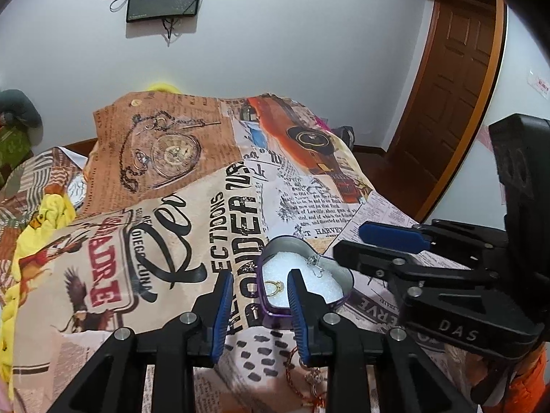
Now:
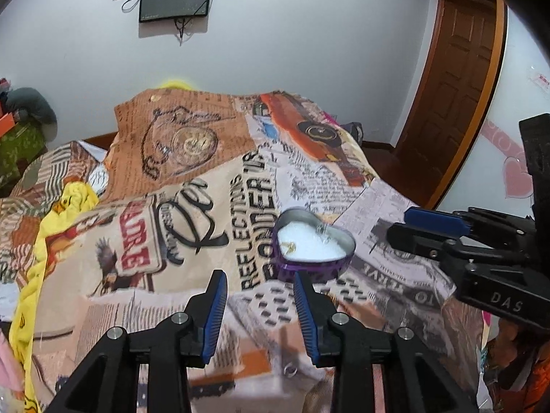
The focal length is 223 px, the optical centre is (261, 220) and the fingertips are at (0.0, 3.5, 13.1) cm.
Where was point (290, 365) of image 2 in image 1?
out of view
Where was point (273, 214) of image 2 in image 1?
[258, 240]
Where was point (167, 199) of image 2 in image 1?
[141, 219]
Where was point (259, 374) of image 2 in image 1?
out of view
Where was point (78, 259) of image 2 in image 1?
[48, 289]
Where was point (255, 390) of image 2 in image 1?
out of view
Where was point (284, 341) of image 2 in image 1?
[270, 398]
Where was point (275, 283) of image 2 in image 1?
[259, 329]
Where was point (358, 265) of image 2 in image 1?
[355, 301]
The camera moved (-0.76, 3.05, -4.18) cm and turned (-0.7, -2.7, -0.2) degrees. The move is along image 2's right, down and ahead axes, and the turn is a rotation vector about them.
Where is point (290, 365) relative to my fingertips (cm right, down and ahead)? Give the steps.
Same point in image 1: out of view, so can't triangulate
Depth by eye ~ 15.8 cm
Right of the camera ~ 2.5 cm
Down from the camera ~ 12.2 cm
From the fingertips = (right, down, depth) - fingertips = (2.5, 12.2, 15.8) - (0.0, 3.5, 13.1) = (2.5, 8.7, 2.7) cm
Is that point where the fingertips would close? no
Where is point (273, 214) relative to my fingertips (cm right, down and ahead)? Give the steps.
Same point in image 1: (258, 240)
Lens distortion: small
With the camera's turn undone = (258, 240) rotated by (0.7, 2.7, 0.2) degrees = (268, 237)
Parallax in y = 237 - 214 = 23 px
Pixels from centre = 237 - 220 = 17 px
Depth = (focal length * move down - pixels from centre * move ahead) / parallax = (223 * 3.05 - 17 * (-4.18)) / 23 = (680.15 - (-71.06)) / 23 = 751.21 / 23 = 32.7 cm
Right of the camera = (x - centre x) * depth / focal length = (273 - 261) * 32.7 / 223 = 1.8 cm
Down from the camera = (y - centre y) * depth / focal length = (214 - 220) * 32.7 / 223 = -0.9 cm
From the fingertips = (right, down, depth) - fingertips = (1.8, -0.9, 32.7) - (0.0, 3.5, 13.1) = (1.8, -4.4, 19.6) cm
Is that point where the fingertips would close? no
